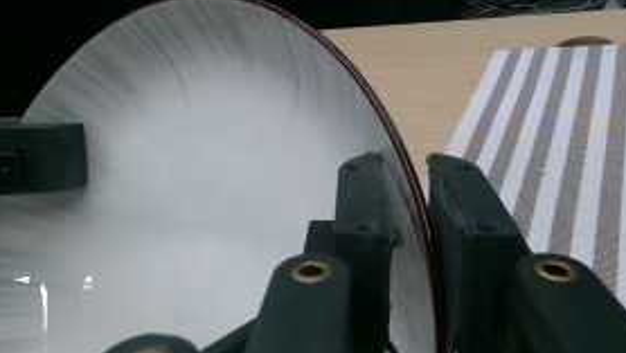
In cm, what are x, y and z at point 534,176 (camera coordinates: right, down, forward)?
(14.1, 0.0, 29.8)

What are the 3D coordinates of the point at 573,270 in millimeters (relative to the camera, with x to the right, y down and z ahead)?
(37, 14, 67)

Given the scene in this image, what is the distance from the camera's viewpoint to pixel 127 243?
0.18 metres

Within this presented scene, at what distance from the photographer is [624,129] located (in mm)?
304

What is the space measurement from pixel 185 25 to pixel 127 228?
0.259 ft

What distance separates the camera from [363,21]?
179.2 centimetres

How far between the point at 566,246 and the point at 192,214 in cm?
19.3

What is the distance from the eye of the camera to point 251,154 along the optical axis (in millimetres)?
156

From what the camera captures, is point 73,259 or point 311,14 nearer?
point 73,259

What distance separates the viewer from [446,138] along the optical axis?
0.36 metres

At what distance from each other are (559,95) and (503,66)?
0.246ft

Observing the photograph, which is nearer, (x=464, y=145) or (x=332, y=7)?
(x=464, y=145)

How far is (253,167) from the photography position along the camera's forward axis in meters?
0.16

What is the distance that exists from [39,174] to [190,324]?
73 mm

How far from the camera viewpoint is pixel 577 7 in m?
1.83

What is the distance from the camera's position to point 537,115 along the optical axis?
13.64 inches

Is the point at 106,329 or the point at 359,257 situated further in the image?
the point at 106,329

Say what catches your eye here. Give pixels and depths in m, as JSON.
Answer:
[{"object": "plate", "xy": [190, 196], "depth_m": 0.173}]
